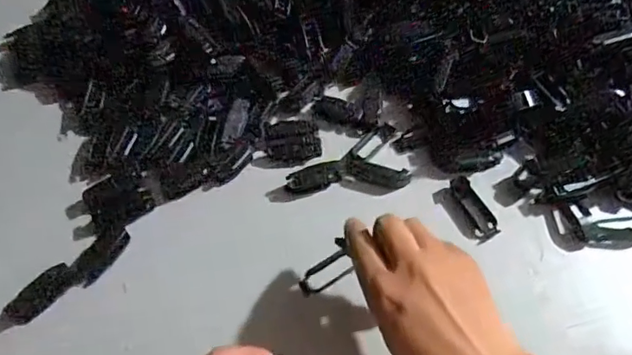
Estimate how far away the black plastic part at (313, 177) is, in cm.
43.5
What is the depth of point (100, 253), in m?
0.392
